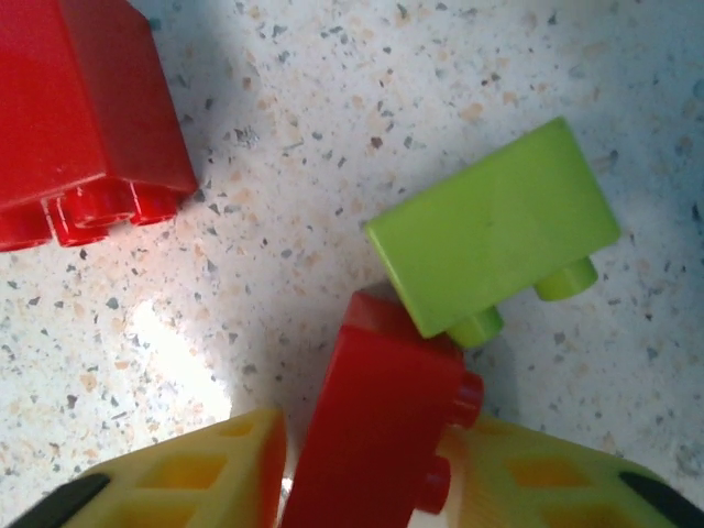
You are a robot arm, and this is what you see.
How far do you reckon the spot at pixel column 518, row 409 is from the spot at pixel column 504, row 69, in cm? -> ~7.2 centimetres
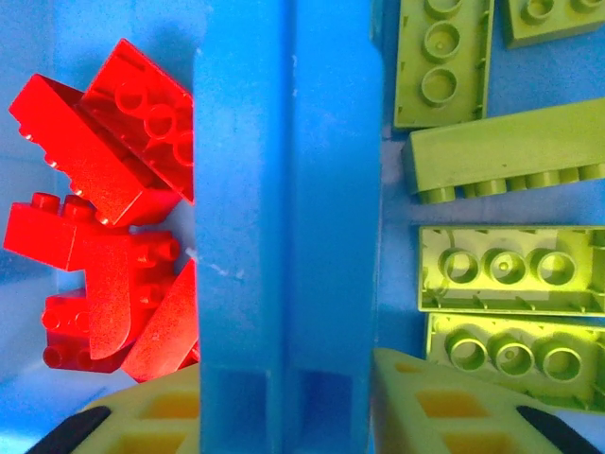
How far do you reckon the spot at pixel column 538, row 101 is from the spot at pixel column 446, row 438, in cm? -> ~12.1 centimetres
